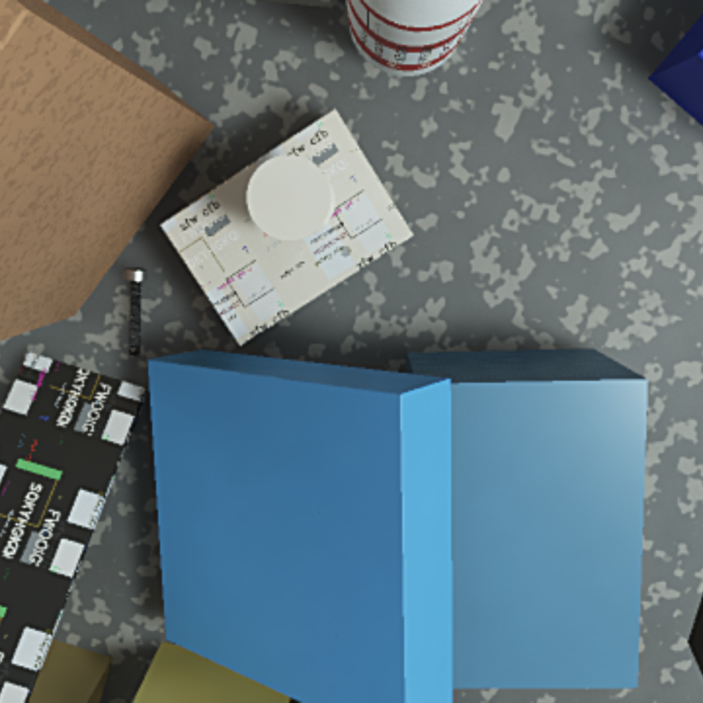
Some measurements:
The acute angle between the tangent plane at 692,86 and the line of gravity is 0 degrees.
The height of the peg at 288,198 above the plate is 1.9 inches.
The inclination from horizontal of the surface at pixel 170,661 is 90 degrees.
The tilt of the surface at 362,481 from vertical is 53 degrees.
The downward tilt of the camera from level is 81 degrees.
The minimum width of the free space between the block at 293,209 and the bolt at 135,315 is 1.0 inches.
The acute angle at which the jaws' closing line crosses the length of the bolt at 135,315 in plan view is 86 degrees.
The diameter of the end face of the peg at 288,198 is 1.3 inches.
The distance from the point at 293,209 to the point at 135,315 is 5.0 inches.
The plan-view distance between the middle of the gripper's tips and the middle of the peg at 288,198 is 2.4 inches.
